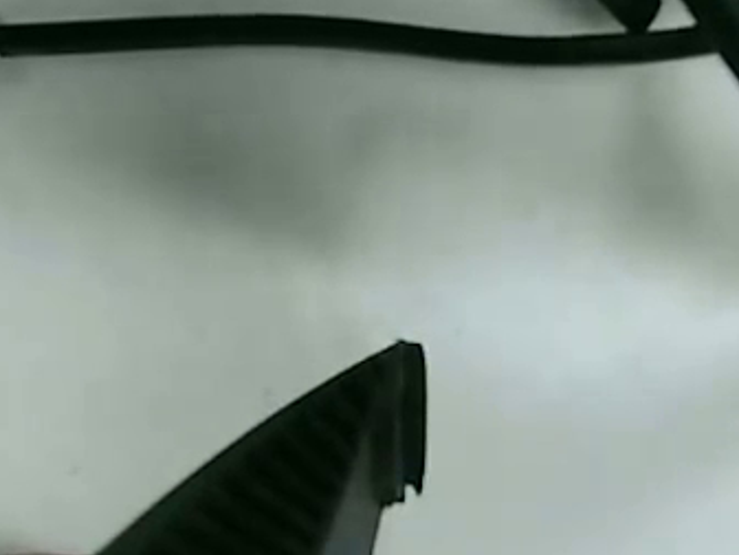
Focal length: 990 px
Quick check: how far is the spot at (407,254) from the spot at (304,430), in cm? 3
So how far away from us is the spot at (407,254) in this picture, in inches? 5
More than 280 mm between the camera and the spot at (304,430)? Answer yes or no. no
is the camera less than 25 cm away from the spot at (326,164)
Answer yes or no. yes
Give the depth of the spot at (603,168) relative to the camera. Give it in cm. 12
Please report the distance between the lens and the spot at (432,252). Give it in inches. 5
